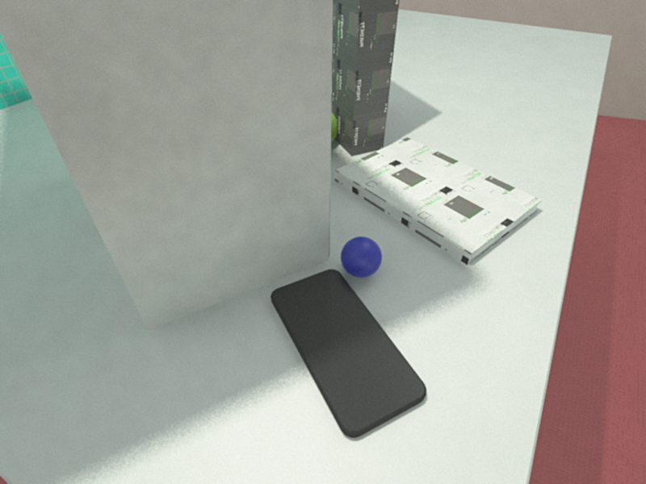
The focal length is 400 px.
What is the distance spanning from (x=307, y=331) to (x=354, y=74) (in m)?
0.35

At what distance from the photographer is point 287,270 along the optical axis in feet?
1.36

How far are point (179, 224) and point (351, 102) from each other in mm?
337

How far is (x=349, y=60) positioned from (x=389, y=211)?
21.3cm

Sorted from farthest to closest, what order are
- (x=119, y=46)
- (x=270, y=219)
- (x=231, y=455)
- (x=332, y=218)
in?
1. (x=332, y=218)
2. (x=270, y=219)
3. (x=231, y=455)
4. (x=119, y=46)

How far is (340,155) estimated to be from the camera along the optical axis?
0.61m

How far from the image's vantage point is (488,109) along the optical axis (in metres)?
0.73

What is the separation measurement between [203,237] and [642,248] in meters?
2.15

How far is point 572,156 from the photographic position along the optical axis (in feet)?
1.99

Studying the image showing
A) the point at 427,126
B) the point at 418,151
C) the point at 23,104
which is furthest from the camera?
the point at 23,104

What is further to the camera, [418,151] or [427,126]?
[427,126]

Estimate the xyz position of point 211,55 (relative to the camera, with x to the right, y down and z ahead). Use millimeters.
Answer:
(-72, -120, 255)

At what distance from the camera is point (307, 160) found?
34.2cm

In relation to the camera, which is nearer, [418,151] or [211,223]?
[211,223]

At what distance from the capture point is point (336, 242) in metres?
0.46

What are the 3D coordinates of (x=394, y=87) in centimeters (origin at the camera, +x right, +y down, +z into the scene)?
(14.7, -31.7, 81.4)

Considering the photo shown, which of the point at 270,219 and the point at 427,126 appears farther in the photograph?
the point at 427,126

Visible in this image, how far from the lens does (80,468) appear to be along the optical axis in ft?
0.92

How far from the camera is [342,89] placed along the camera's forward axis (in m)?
0.57

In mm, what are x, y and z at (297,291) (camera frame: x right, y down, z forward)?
(-25, 49, 393)

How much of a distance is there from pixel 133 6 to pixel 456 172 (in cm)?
43.0

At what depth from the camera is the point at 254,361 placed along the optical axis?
34.4 cm

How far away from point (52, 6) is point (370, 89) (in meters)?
0.41
